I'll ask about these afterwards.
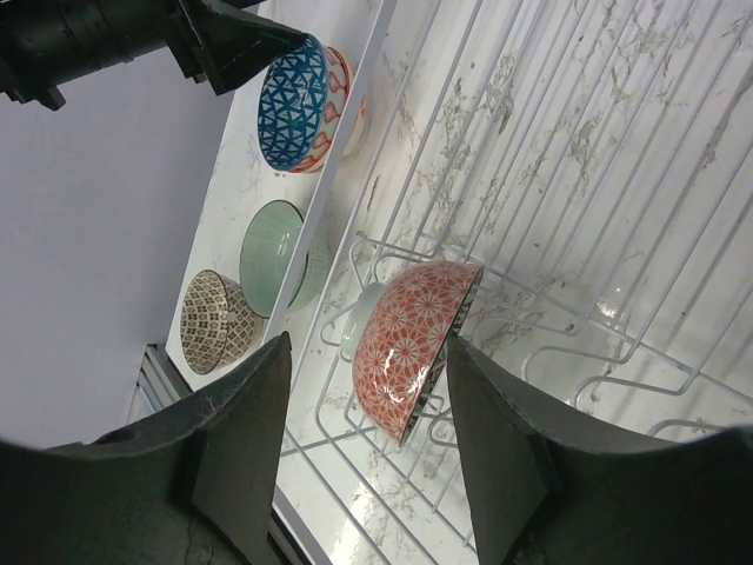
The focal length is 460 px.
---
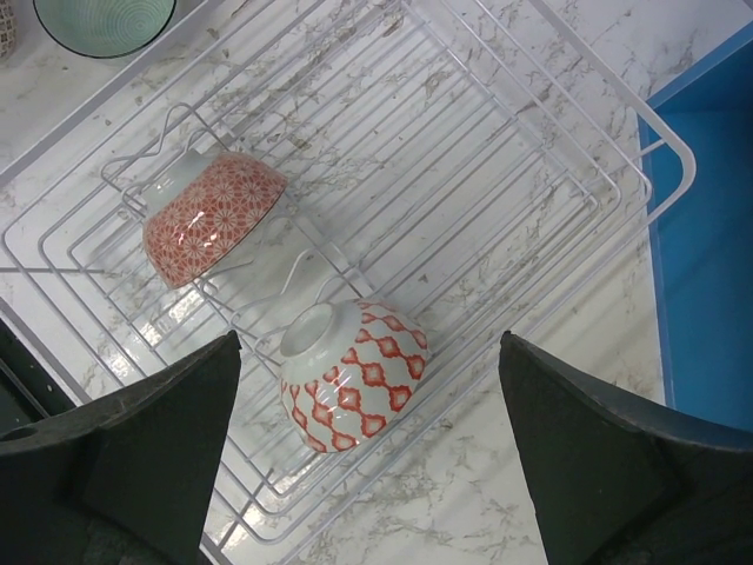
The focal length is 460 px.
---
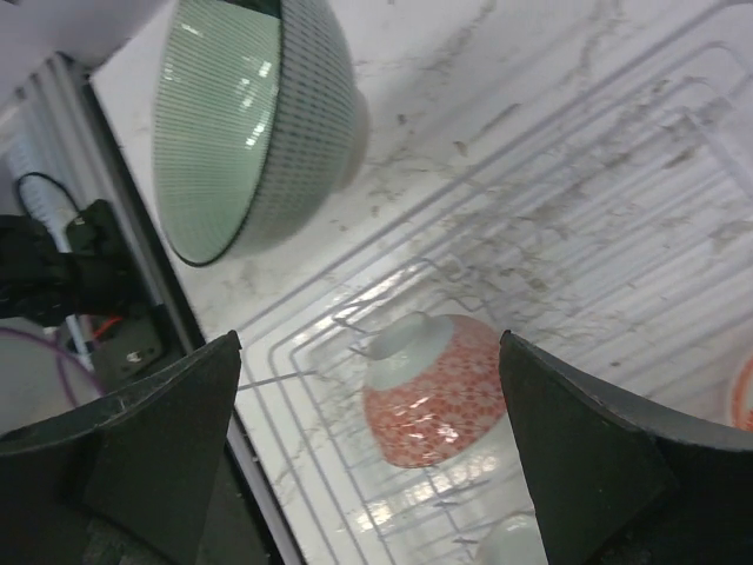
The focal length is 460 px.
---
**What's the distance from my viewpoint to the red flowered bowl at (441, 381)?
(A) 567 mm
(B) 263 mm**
B

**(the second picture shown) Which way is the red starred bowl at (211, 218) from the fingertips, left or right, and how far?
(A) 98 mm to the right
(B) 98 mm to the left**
B

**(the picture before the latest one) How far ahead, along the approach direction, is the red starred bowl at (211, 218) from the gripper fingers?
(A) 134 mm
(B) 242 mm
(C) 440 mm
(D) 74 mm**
A

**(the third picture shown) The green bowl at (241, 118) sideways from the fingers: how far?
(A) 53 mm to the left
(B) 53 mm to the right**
A

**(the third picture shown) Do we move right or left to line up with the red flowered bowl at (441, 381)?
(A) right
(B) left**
A

